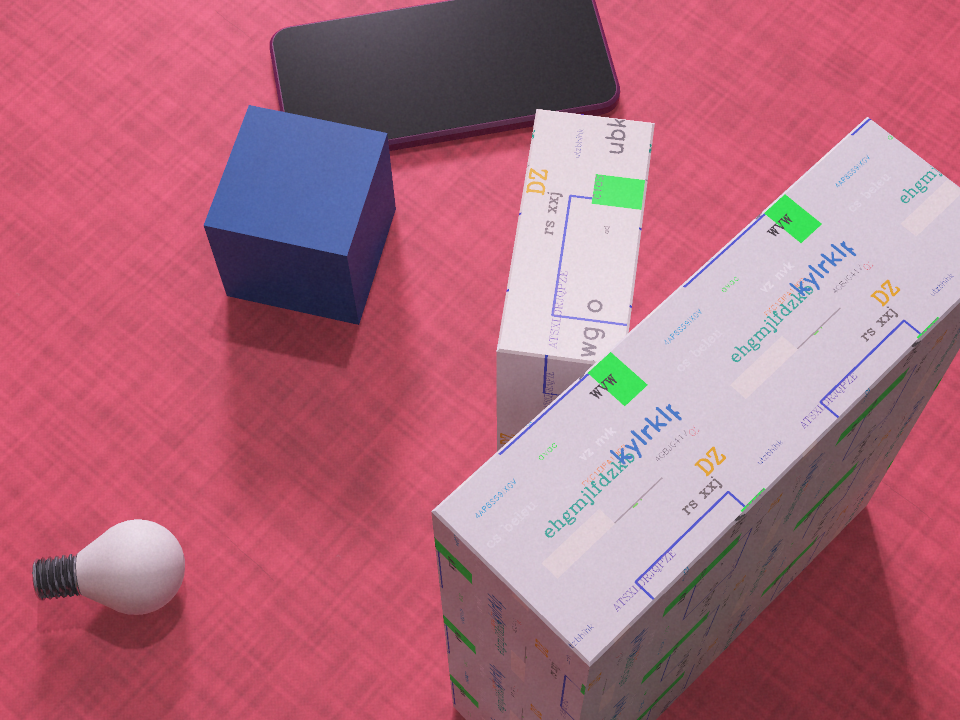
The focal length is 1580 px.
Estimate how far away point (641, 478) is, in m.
0.416
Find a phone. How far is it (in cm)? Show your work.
Position in the image: (447, 68)
Opposite edges: (278, 98), (607, 44)
Apparent size = √((607 − 278)² + (98 − 44)²) = 333 px
Actual size ≈ 15.4 cm
Depth = focal length × actual size / apparent size = 1580 × 15.4 / 333 = 73.1 cm
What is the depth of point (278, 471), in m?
0.650
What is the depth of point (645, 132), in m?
0.514
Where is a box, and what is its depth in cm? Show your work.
Position in the image: (570, 258)
Opposite edges: (509, 276), (632, 296)
Apparent size = √((632 − 509)² + (296 − 276)²) = 125 px
Actual size ≈ 3.8 cm
Depth = focal length × actual size / apparent size = 1580 × 3.8 / 125 = 48.0 cm
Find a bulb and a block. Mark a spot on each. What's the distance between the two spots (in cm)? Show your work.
Bulb: pixel (117, 569), depth ≈ 59.6 cm
Block: pixel (302, 214), depth ≈ 63.4 cm
Difference across the image ≈ 15.3 cm
Depth difference = 63.4 − 59.6 = 3.8 cm
Total distance = √(difference across the image² + depth difference²) = √(15.3² + 3.8²) = 15.8 cm
